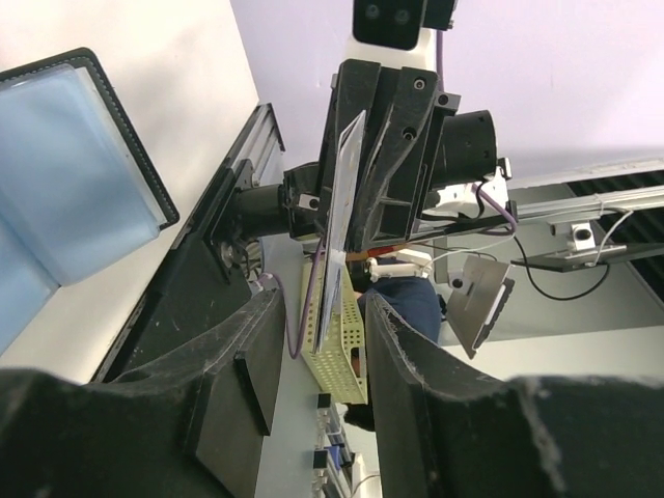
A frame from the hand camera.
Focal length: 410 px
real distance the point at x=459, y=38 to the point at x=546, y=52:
0.164 metres
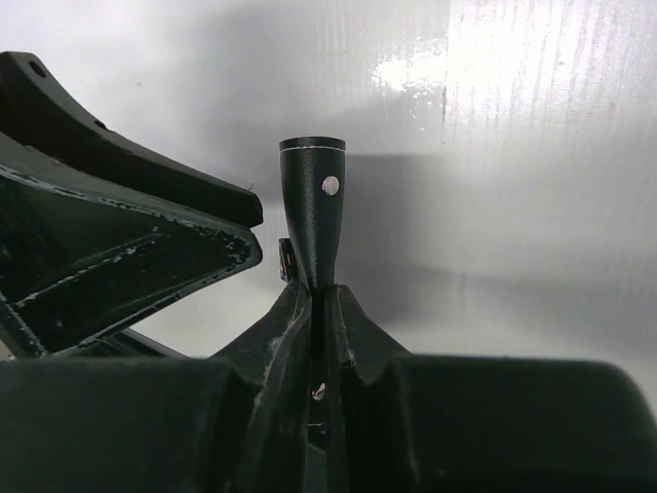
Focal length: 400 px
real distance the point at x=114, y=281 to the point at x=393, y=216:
0.122 metres
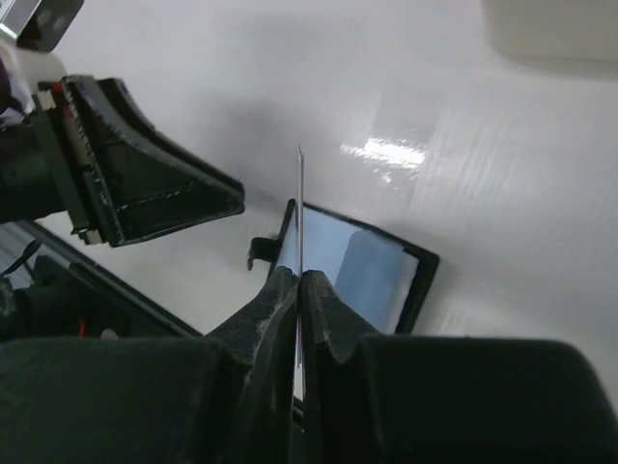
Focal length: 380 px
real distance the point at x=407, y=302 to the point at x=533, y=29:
0.197 metres
